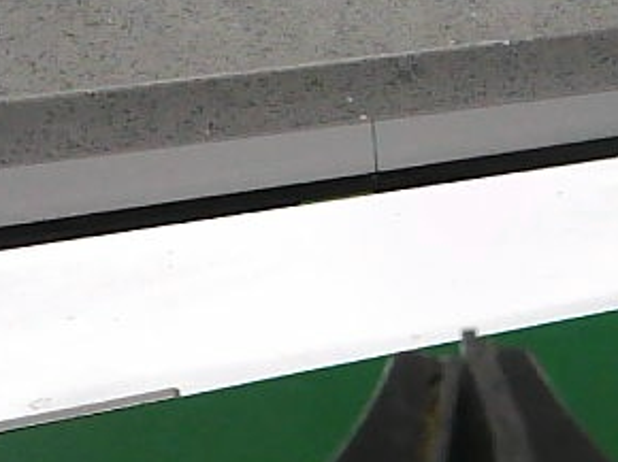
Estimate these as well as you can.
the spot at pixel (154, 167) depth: 23.4 inches
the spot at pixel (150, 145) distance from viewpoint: 22.8 inches
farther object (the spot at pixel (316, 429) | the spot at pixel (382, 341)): the spot at pixel (382, 341)
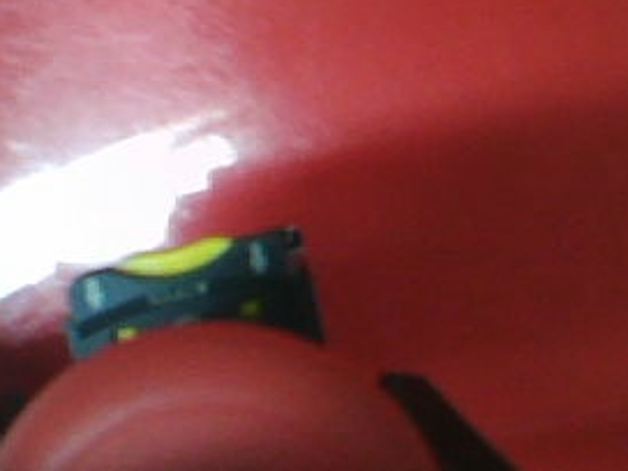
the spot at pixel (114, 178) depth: 7.1 inches
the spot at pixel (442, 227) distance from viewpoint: 7.2 inches
